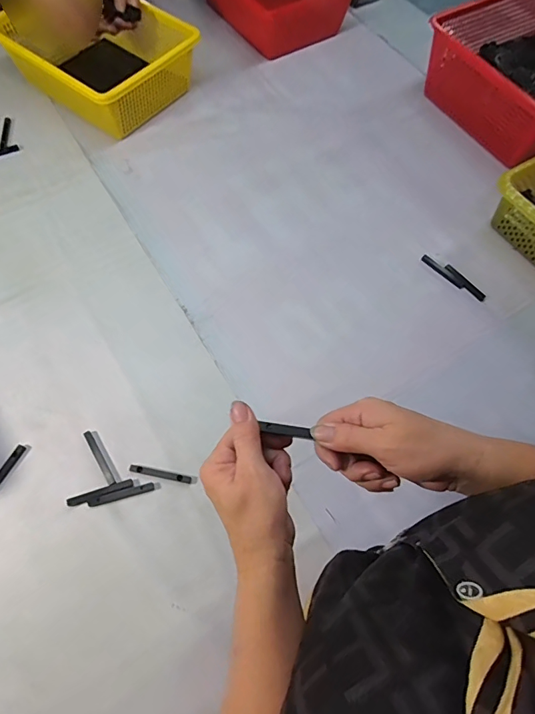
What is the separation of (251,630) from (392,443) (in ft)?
0.517

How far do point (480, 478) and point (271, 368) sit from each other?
1.140ft

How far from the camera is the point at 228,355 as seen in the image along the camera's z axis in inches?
23.78

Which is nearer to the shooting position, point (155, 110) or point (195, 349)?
point (195, 349)

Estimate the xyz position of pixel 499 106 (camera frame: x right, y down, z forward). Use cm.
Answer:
(38.7, -41.8, 71.1)

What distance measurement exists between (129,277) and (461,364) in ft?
1.670

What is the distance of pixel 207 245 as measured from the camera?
68.5cm

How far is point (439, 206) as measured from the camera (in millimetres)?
740

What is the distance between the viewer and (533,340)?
629 mm

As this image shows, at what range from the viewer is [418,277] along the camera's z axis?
66.8cm

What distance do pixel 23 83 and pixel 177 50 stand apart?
32.2cm

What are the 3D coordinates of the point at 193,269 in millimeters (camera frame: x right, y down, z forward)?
(-115, -137, 663)

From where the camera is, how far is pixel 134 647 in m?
0.453

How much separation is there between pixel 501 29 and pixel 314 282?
2.776ft

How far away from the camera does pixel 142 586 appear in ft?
1.554

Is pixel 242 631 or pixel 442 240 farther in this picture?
pixel 442 240

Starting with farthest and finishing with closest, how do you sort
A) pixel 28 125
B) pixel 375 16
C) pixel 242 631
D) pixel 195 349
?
pixel 375 16 > pixel 28 125 > pixel 195 349 > pixel 242 631

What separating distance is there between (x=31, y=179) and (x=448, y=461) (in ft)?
2.555

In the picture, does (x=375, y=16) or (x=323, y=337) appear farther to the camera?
(x=375, y=16)

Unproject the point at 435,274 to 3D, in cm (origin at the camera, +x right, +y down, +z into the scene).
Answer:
(26.6, -13.0, 67.2)

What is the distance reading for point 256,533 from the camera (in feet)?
0.966

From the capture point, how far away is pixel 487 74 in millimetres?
708

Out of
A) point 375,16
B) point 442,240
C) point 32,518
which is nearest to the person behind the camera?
point 32,518
